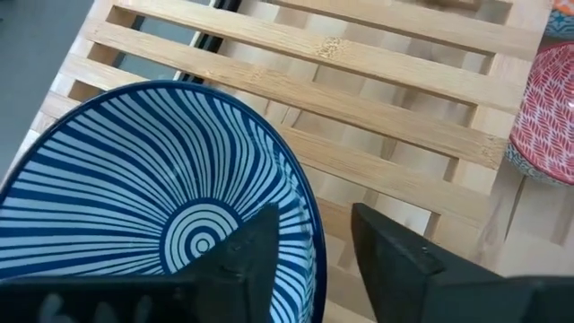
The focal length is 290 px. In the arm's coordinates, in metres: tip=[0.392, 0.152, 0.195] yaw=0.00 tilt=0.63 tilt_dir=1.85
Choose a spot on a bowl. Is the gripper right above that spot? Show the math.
Bowl: pixel (294, 235)
Going straight down, the gripper lands at: (316, 214)
Gap right in the image ≈ -0.009 m
Gap up in the image ≈ -0.007 m
Image right, in the arm's axes = (cos(yaw), sin(yaw)) = (cos(0.00), sin(0.00)) = (1.000, 0.000)
Image up, in the arm's axes = (-sin(yaw), cos(yaw)) = (0.000, 1.000)
Move = gap right × image right + gap up × image up = -0.009 × (1.000, 0.000) + (-0.007) × (0.000, 1.000) = (-0.009, -0.007) m
Goal = tip + move = (0.392, 0.152) + (-0.009, -0.007) = (0.383, 0.145) m
Length of the move = √((-0.009)² + (-0.007)²) = 0.011 m
Lined up (within 0.02 m)? 0.011 < 0.02, so yes
